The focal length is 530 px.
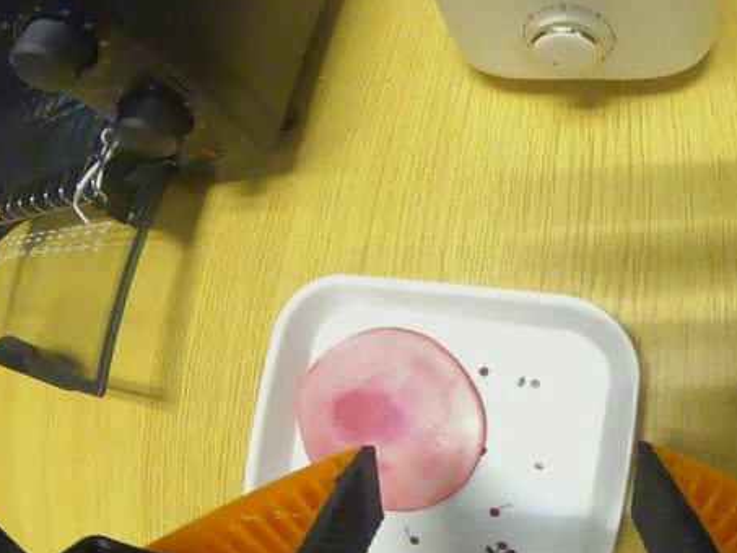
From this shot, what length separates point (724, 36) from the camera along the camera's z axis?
0.196m

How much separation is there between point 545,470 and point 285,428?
4.35 inches

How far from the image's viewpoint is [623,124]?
0.672ft

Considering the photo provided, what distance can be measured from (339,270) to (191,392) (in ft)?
0.352

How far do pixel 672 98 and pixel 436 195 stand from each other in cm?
12.3

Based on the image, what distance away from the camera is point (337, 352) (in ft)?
0.718

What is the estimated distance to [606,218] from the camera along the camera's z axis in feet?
0.631

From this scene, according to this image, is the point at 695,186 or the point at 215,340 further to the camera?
the point at 215,340

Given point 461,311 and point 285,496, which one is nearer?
point 285,496

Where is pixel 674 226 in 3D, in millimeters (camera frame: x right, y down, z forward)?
(117, -21, 178)

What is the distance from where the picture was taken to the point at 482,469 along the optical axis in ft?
0.578

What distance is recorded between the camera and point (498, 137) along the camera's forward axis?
23.0cm

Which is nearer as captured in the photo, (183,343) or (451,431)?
(451,431)

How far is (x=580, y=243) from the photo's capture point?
19.4cm

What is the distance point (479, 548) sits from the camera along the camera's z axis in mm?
164

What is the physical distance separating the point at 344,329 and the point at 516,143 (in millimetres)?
122

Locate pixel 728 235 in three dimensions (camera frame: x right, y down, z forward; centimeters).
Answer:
(13.6, -1.7, 16.6)
